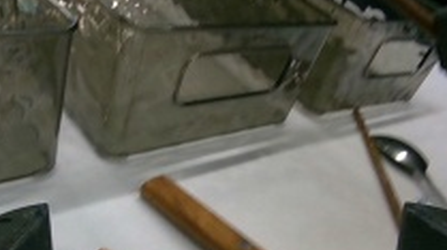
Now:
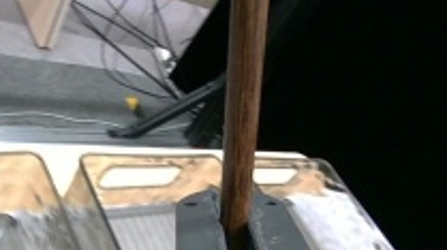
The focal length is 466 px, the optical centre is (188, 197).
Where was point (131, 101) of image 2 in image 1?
hidden
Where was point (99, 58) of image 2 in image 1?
hidden
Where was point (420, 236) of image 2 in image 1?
hidden
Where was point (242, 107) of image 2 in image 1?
moved
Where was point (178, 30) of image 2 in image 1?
out of view
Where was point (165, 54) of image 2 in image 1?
hidden
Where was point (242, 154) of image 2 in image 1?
moved
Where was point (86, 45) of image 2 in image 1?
hidden
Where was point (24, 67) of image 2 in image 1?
hidden
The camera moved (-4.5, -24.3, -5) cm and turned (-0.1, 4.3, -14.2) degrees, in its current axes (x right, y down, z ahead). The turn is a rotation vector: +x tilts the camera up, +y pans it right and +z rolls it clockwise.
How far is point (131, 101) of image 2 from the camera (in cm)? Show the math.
Match in image 1: hidden, so can't triangulate
Depth: about 174.0 cm
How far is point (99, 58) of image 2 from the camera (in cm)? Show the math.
Match in image 1: hidden, so can't triangulate
Depth: about 187.0 cm
